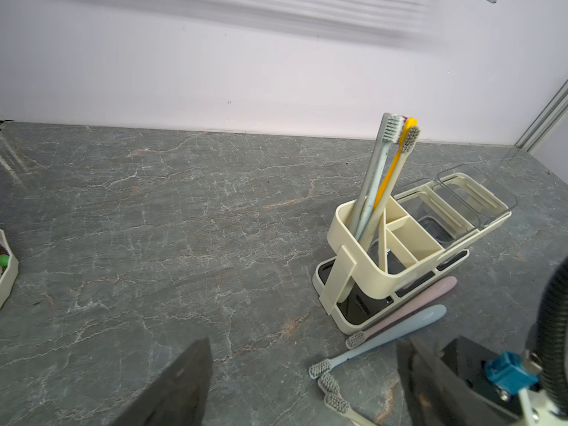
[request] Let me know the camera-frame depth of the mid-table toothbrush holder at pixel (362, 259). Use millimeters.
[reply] 205 mm
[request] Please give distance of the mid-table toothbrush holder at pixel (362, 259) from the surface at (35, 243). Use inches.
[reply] 14.2 in
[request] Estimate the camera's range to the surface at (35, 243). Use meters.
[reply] 0.305 m
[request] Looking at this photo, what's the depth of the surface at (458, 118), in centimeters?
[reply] 58.3 cm
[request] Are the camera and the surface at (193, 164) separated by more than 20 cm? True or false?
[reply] true
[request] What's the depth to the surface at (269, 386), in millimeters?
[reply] 233 mm
